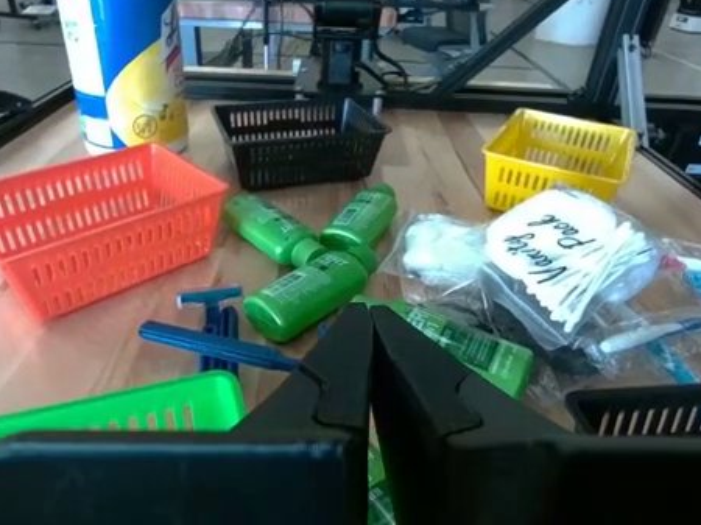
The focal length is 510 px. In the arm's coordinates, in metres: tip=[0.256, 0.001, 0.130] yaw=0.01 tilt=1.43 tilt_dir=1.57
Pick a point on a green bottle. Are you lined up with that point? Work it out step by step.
Green bottle: pixel (306, 295)
Where the gripper would land, going straight down: below the image
Gap right in the image ≈ -0.014 m
Gap up in the image ≈ 0.174 m
Image right, in the arm's axes = (cos(yaw), sin(yaw)) = (cos(0.01), sin(0.01)) = (1.000, 0.010)
Image up, in the arm's axes = (-sin(yaw), cos(yaw)) = (-0.010, 1.000)
Move = gap right · image right + gap up · image up = -0.014 · (1.000, 0.010) + 0.174 · (-0.010, 1.000) = (-0.016, 0.174) m
Target = tip + move = (0.256, 0.001) + (-0.016, 0.174) = (0.240, 0.175) m
Distance to move = √((-0.016)² + 0.174²) = 0.175 m
Lined up (within 0.02 m)? 0.175 ≥ 0.02, so no
